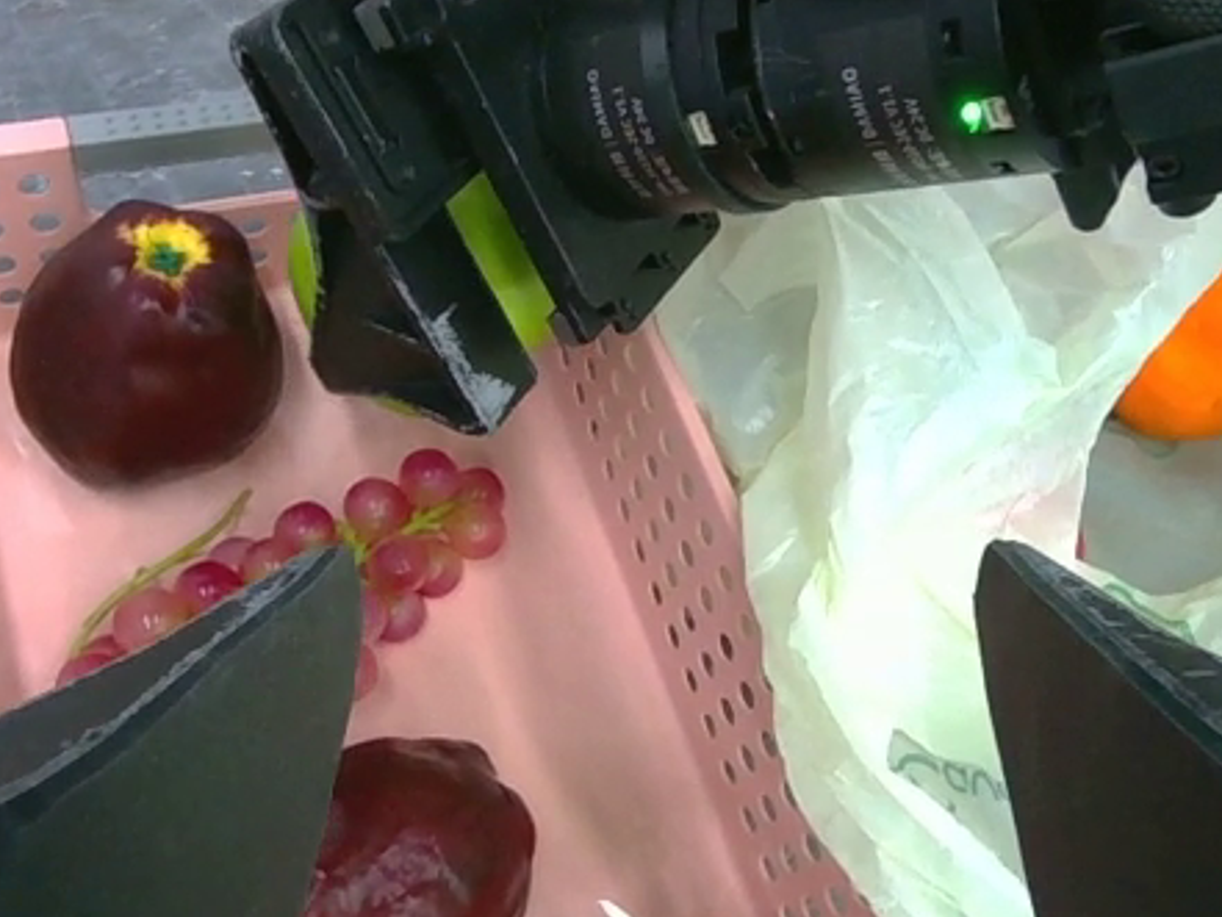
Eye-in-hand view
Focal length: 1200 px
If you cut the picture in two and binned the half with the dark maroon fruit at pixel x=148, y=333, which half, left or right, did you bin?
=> Left.
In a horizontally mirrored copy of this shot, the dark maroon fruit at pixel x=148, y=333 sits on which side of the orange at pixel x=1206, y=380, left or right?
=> Right.
